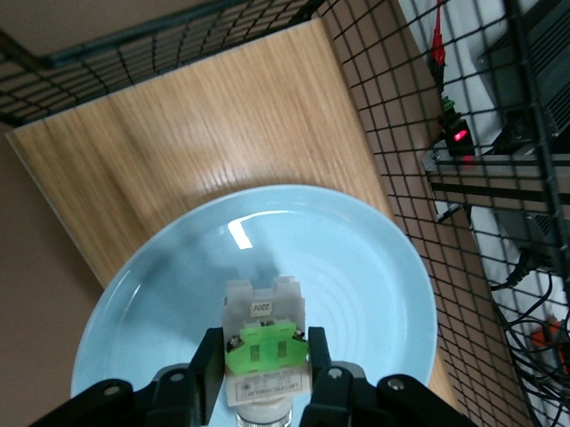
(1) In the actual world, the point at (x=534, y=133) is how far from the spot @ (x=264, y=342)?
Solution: about 12.6 centimeters
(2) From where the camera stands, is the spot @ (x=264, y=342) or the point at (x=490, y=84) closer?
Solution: the spot @ (x=264, y=342)
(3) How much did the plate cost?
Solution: I can't tell the plate's price from the photo.
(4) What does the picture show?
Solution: A gripper with a white and green part between its black fingers is over a light blue plate on a wooden surface, with black wire mesh and cables nearby.
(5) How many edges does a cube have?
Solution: 12 edges
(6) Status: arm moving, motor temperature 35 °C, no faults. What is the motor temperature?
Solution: 35 °C
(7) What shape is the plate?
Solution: Round
